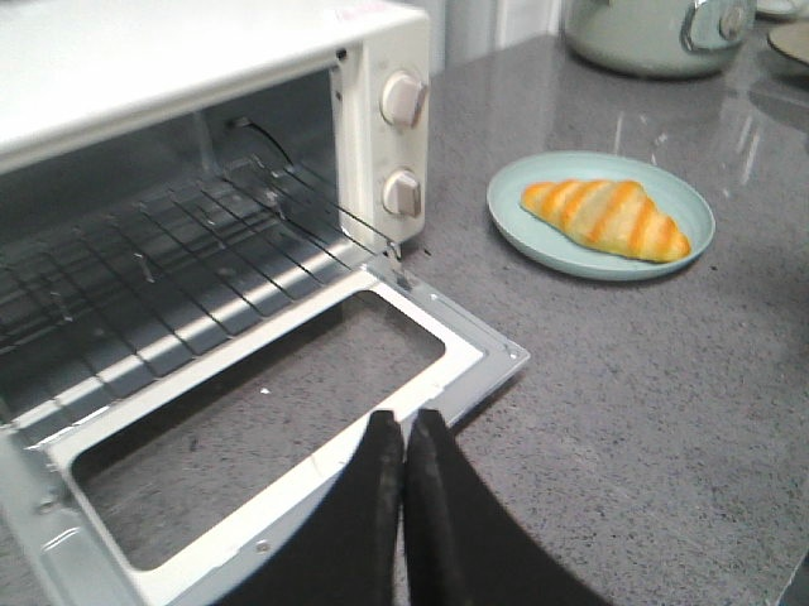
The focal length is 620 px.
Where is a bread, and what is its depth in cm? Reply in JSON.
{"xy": [604, 215], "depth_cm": 53.7}
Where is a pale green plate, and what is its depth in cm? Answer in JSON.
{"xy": [532, 236], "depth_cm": 56.8}
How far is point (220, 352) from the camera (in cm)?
40.1
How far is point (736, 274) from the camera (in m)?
0.534
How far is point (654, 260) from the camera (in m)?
0.531
